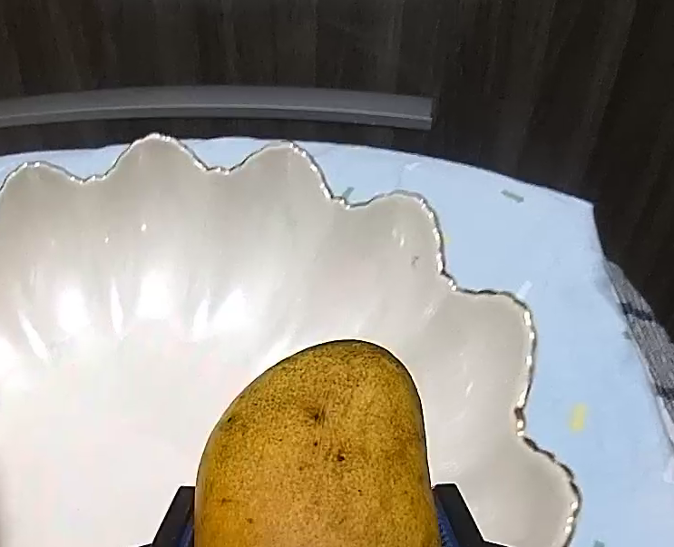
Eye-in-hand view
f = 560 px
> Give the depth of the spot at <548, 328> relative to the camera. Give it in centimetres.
It's about 24.6 cm away.
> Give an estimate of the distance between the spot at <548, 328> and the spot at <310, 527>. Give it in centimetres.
Somewhere around 19.3 cm.
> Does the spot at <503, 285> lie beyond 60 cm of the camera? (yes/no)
no
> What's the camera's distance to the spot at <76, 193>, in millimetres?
Roughly 234 mm from the viewpoint.
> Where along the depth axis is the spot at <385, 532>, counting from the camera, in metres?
I'd say 0.084 m.
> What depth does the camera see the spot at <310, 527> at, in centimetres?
I'd say 8.2 cm.
